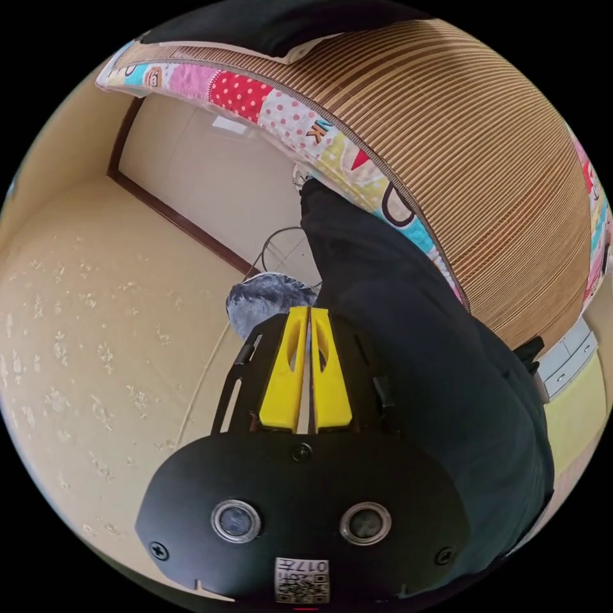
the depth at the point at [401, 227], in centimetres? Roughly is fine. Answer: 37 cm
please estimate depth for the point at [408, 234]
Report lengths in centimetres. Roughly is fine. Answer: 38 cm
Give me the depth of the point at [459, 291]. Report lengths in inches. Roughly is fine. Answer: 18 in
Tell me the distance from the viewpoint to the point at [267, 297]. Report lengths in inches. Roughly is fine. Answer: 32 in
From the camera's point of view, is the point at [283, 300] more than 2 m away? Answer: no
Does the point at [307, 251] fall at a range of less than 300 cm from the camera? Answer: yes
